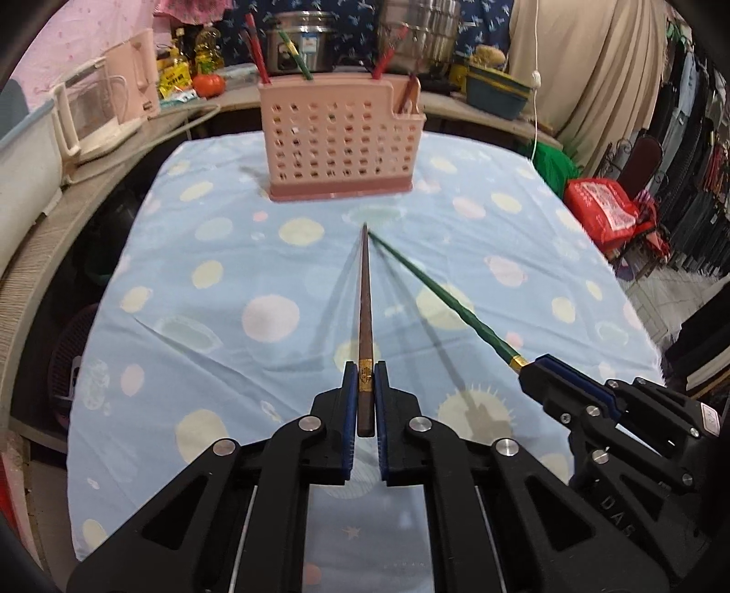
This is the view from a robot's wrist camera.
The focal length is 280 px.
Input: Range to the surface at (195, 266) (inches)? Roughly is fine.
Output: 10 in.
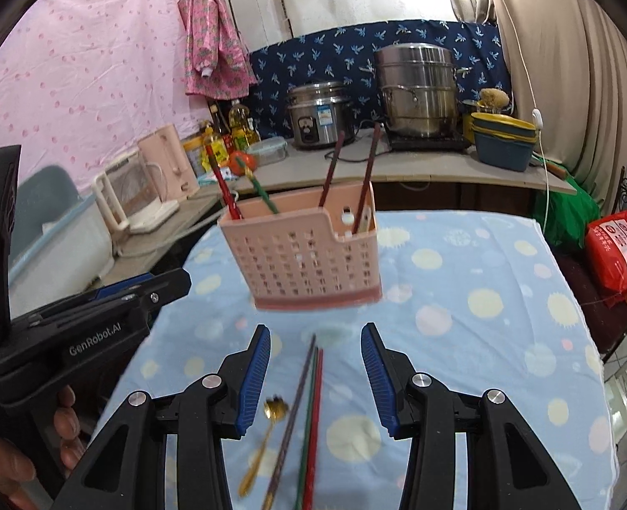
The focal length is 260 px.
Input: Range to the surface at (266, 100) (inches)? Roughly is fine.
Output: 43 in.
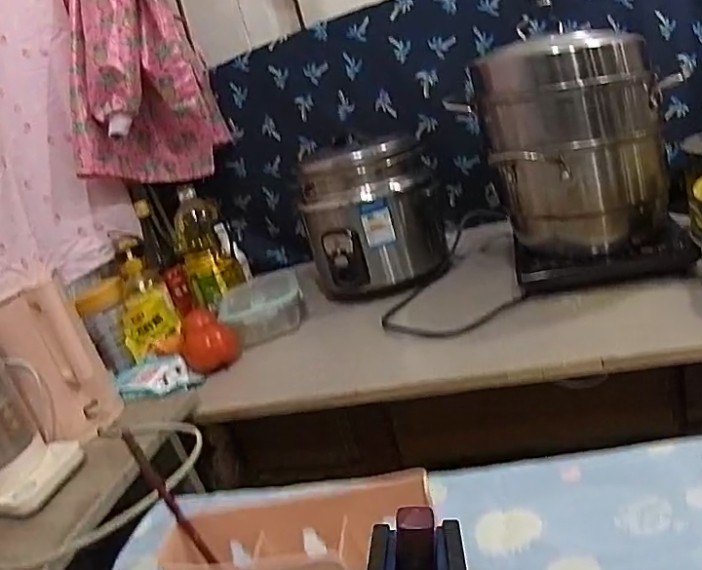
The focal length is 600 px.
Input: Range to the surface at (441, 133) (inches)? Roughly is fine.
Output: 47 in.
